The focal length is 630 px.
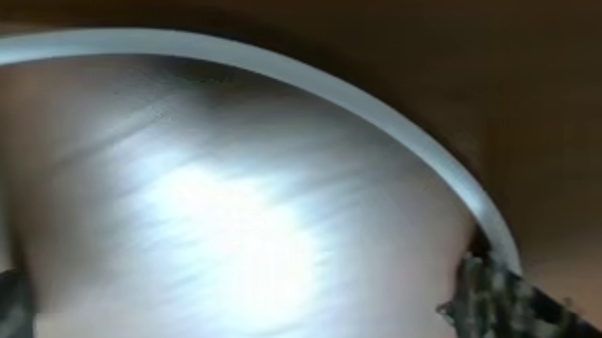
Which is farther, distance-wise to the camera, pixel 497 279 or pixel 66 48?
pixel 497 279

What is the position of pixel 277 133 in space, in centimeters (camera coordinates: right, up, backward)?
(-0.3, 0.5, -8.3)

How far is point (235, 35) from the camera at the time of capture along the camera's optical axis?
0.246 ft

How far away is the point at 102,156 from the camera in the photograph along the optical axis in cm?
8.3

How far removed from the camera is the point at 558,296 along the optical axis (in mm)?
104

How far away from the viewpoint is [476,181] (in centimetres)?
9.0

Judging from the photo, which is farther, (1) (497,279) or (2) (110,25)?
(1) (497,279)

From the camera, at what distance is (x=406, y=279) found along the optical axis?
100 millimetres

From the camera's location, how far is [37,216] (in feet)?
0.289

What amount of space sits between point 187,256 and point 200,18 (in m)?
0.038

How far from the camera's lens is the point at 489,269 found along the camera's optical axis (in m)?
0.096

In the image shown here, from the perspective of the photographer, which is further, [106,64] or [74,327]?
[74,327]

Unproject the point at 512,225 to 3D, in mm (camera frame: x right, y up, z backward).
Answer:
(30, -8, -95)

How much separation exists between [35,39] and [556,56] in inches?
2.55

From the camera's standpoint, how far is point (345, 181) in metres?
0.089

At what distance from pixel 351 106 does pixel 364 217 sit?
1.8cm

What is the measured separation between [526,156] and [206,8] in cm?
4.8

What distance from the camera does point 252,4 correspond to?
0.239 feet

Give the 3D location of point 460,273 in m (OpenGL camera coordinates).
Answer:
(0.024, -0.016, -0.100)

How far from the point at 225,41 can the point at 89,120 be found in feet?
0.070

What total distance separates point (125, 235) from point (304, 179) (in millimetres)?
28
